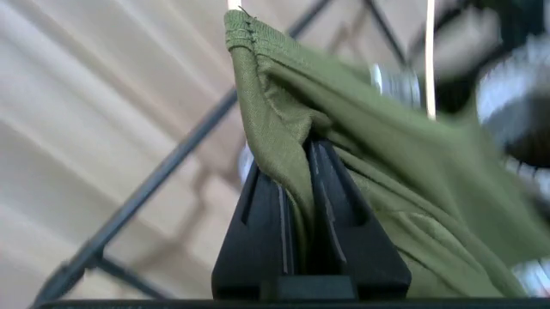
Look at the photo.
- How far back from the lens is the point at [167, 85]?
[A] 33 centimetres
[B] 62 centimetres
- [B]
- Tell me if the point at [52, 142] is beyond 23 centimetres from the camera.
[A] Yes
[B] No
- [A]
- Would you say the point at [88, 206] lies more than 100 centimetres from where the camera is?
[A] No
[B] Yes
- [A]
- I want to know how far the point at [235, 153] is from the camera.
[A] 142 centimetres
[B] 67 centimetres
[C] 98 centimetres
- [B]
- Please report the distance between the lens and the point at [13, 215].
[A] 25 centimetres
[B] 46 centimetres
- [B]
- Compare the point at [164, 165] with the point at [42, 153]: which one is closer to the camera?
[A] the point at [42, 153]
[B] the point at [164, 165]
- [B]
